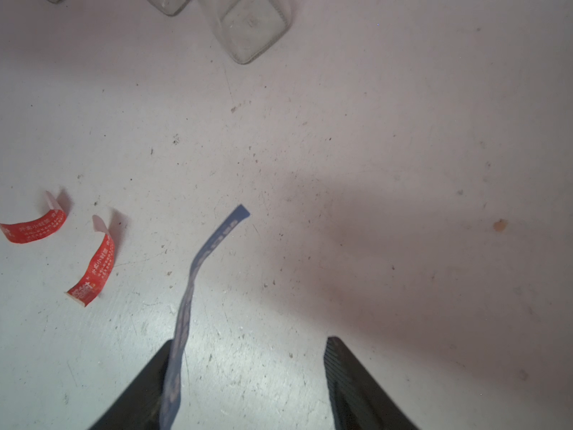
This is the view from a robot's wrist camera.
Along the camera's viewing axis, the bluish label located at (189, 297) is 174 mm out.
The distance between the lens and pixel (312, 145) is 181 mm.
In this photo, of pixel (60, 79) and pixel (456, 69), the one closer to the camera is pixel (456, 69).
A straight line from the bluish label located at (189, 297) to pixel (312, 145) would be 140 mm long.
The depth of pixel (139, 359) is 172 mm.
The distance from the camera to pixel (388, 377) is 159 mm.
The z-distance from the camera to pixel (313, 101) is 185 mm.
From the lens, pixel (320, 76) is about 187 mm away.
